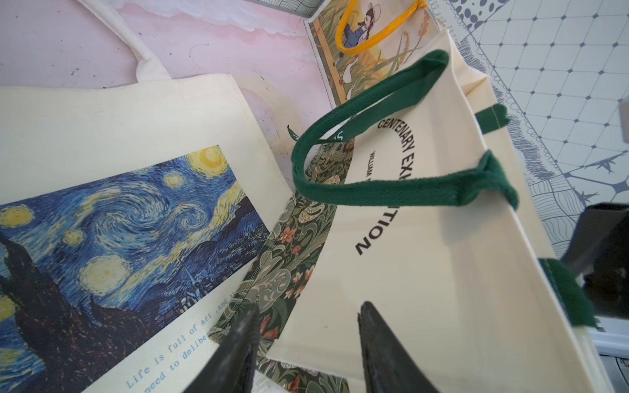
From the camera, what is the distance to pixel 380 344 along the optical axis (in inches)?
2.84

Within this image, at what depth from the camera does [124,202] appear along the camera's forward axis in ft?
0.701

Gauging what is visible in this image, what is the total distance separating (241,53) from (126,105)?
227 mm

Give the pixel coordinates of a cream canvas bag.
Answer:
[443, 289]

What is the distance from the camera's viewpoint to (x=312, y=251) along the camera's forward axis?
20.2cm

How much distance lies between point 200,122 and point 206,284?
0.621 feet

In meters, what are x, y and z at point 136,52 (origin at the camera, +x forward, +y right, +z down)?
(0.278, -0.220, -0.163)

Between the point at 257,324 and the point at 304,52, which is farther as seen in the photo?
the point at 304,52

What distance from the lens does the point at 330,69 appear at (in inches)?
21.90

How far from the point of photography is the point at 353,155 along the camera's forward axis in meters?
0.252

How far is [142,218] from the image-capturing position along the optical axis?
217 millimetres

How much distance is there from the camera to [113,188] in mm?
213

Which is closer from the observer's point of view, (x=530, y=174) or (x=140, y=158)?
(x=140, y=158)

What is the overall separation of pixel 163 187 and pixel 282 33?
0.448 m

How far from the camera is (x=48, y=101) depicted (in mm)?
211

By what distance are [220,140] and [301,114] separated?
193 mm

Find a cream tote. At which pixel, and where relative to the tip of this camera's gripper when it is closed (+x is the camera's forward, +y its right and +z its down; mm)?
[102,118], offset (137, -219, -122)

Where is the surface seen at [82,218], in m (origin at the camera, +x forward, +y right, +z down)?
(0.190, -0.196, 0.023)

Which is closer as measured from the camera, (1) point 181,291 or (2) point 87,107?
(1) point 181,291
